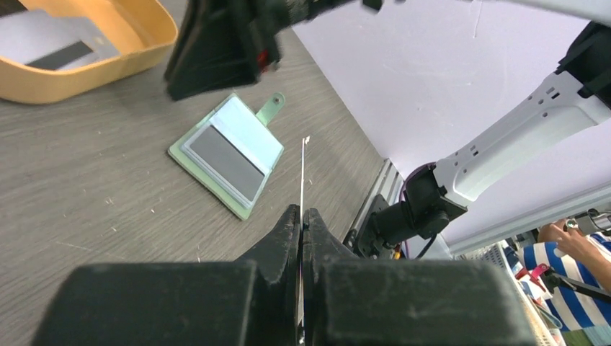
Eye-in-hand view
What is the depth value of point (x=531, y=307)? Tell me briefly.
The photo places point (x=531, y=307) at a depth of 28.4 inches.
Which of point (x=538, y=308) and point (x=261, y=189) is at the front, depth-wise? Use a full sentence.
Of point (x=538, y=308) and point (x=261, y=189), the lower depth value goes to point (x=261, y=189).
How far away from the viewer does point (x=64, y=243) sit? Tell me briefly.
The distance from the camera to point (x=64, y=243) is 7.9 inches.
If you measured from the camera, would point (x=534, y=187) or point (x=210, y=192) be closer? Use a full sentence.
When point (x=534, y=187) and point (x=210, y=192) are compared by distance to the camera, the closer is point (x=210, y=192).
Along the viewing direction, how far away is point (x=418, y=145)? Tell me briefly.
The camera sees point (x=418, y=145) at a depth of 30.4 inches.
Tell me the distance between point (x=261, y=189) and point (x=538, y=308). Use a full sentence.
A straight line from point (x=261, y=189) to point (x=538, y=308) would be 34.4 inches long.
